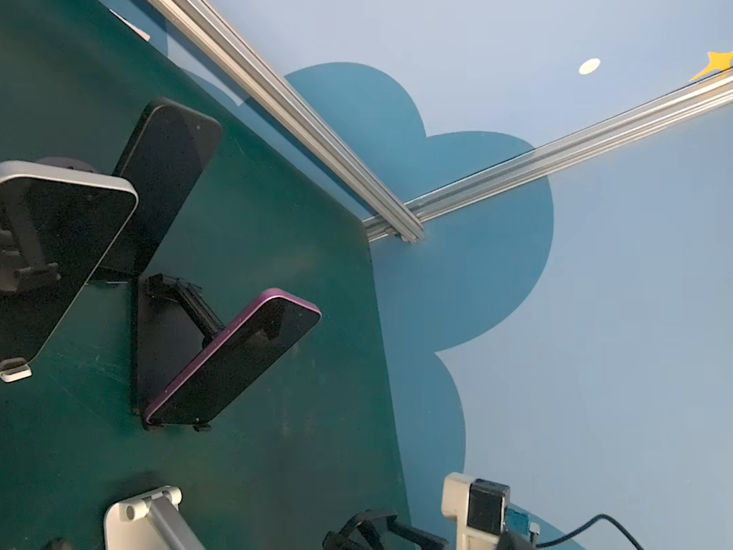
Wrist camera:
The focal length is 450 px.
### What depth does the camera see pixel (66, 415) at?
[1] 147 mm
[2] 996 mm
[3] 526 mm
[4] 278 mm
[4]

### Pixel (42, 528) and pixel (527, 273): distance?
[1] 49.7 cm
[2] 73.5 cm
[2]

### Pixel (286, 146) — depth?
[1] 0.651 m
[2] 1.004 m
[1]

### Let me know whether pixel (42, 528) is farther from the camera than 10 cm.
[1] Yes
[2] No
[1]

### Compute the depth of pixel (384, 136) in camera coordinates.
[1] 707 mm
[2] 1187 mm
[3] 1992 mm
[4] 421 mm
[1]

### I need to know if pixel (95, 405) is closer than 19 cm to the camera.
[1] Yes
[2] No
[2]

